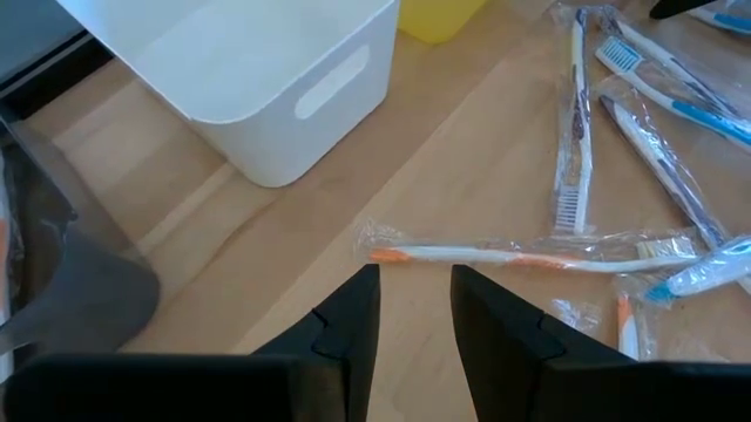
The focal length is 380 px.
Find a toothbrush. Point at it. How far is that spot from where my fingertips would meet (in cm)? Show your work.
Where the fingertips would meet: at (414, 281), depth ≈ 11.0 cm
Toothbrush: at (397, 253), depth ≈ 21.9 cm
Ahead = object depth - fingertip depth = 21.9 - 11.0 = 10.9 cm
Right of the fingertips ≈ 0.0 cm
Down from the fingertips ≈ 0.3 cm
Distance = sqrt(ahead^2 + right^2 + down^2) = sqrt(10.9^2 + 0.0^2 + 0.3^2) = 10.9 cm
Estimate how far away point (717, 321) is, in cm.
20.2
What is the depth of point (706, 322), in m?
0.202
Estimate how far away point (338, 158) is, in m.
0.254
